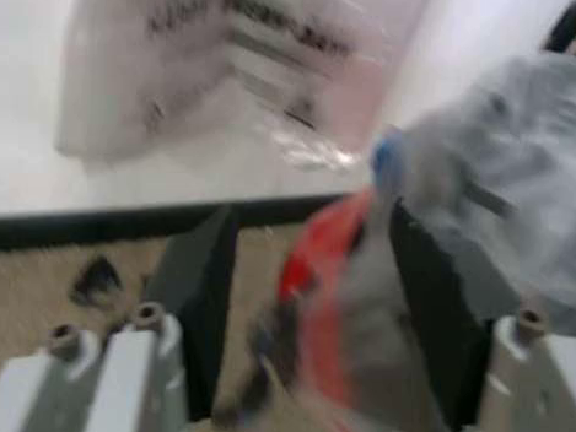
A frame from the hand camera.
Am I right that the spot at pixel (409,70) is closer to the camera than the spot at pixel (294,69), or not?
No.
Please report the distance between the lens and the spot at pixel (181,46).
The camera sees the spot at pixel (181,46) at a depth of 34.9 cm.
Straight-line distance, the spot at pixel (409,70) to the spot at pixel (32,338)?
The Euclidean distance from the spot at pixel (409,70) to the spot at pixel (32,338) measures 54.9 cm.
If I'm looking through this camera, how far away is the spot at pixel (32,338)?
The range from the camera to the spot at pixel (32,338) is 46.5 cm.
